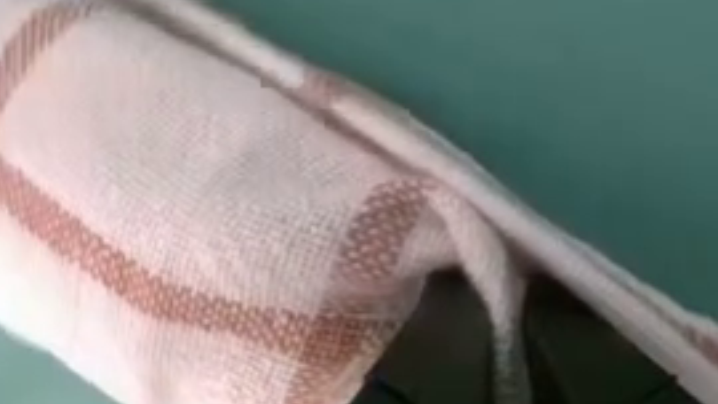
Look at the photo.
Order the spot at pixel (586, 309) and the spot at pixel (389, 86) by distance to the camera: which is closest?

the spot at pixel (586, 309)

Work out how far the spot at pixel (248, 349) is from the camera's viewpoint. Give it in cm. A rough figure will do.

12 centimeters

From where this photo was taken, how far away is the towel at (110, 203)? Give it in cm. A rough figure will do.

13 centimeters

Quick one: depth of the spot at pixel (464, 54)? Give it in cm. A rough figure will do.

12 centimeters

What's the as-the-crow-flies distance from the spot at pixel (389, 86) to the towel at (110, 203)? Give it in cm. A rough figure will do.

5 centimeters

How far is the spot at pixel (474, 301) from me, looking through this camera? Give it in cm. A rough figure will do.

9 centimeters

